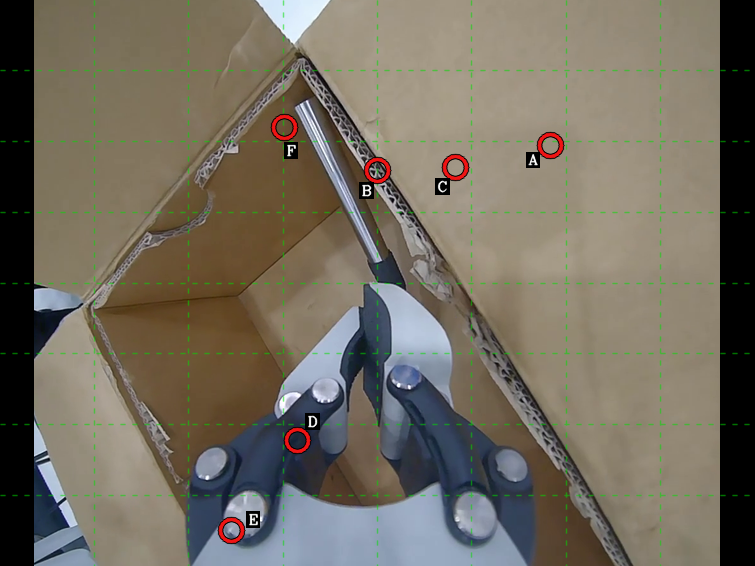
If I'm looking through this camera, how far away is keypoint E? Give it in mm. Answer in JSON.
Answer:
{"estimate_mm": 56}
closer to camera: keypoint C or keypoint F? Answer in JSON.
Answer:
{"estimate": "keypoint C"}
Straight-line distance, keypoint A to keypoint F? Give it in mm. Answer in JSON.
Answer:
{"estimate_mm": 134}
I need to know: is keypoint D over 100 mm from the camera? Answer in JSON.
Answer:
{"estimate": false}
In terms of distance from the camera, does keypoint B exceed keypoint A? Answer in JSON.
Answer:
{"estimate": true}
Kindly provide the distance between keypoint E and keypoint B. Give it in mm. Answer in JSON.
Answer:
{"estimate_mm": 134}
